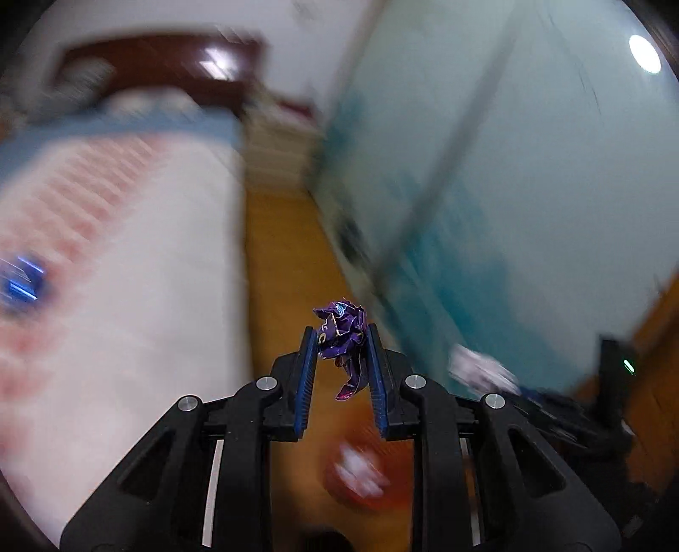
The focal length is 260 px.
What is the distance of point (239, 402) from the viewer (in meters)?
0.069

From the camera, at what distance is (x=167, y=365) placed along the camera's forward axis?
212mm

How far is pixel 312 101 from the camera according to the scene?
166.6cm

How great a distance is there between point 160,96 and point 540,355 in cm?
208.0

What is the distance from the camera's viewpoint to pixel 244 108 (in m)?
1.393

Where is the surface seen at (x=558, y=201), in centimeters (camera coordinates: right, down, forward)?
(52.5, -17.0, 44.7)

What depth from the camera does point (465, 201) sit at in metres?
0.708

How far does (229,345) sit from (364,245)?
3.019 ft

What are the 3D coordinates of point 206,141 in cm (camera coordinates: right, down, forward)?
(-48.1, -47.1, 76.5)

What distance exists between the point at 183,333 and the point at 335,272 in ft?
3.463

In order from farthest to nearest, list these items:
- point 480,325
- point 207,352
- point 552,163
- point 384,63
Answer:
point 384,63 > point 480,325 > point 552,163 > point 207,352

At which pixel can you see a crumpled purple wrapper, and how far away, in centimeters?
[341,331], 11.8 centimeters

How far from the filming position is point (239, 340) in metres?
0.311

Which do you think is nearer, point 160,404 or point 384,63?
point 160,404

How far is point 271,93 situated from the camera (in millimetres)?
1510

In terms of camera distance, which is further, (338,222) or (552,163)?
(338,222)

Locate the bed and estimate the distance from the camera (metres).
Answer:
[127, 297], 0.239 metres

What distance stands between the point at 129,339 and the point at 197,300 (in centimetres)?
11.1

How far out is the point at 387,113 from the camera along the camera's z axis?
1059 millimetres
